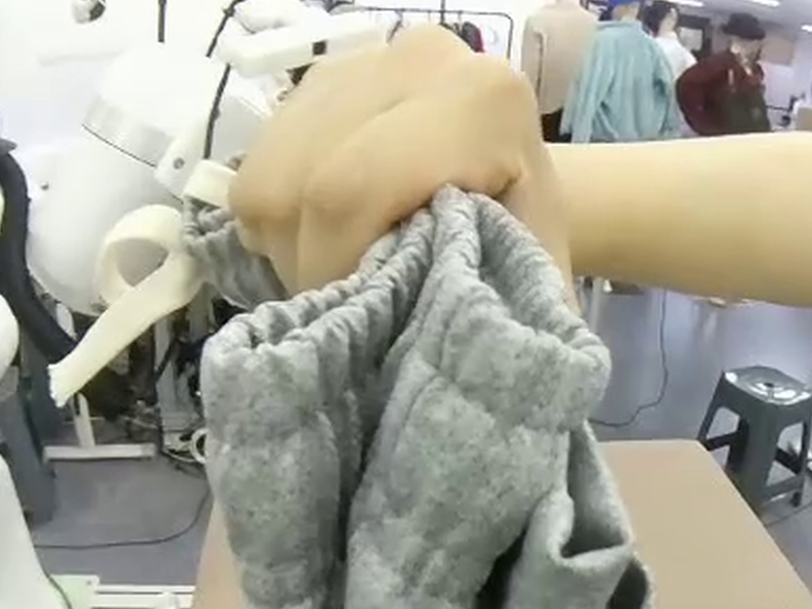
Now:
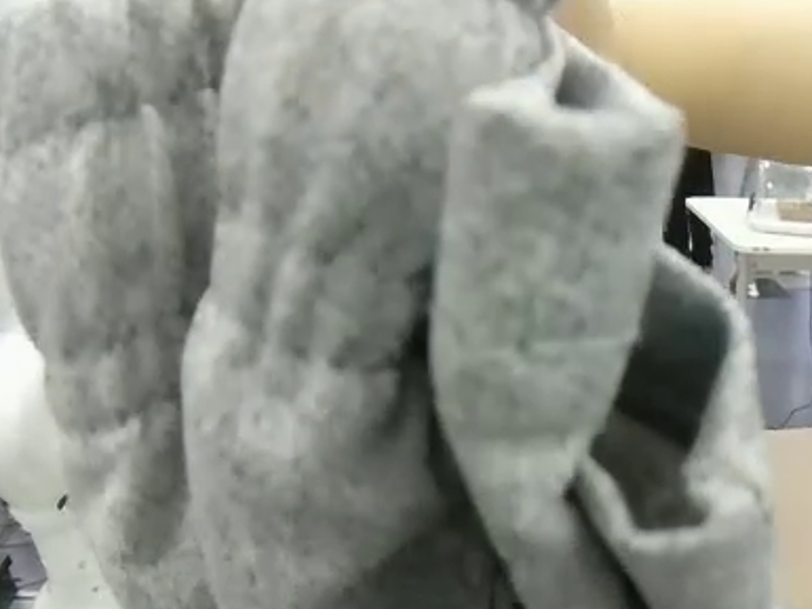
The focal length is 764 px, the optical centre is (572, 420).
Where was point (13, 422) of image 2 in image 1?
out of view
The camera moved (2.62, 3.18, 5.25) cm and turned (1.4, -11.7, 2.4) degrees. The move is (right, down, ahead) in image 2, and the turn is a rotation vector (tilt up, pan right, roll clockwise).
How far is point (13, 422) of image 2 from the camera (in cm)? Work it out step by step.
Same point in image 1: out of view, so can't triangulate
Depth ≈ 50.6 cm
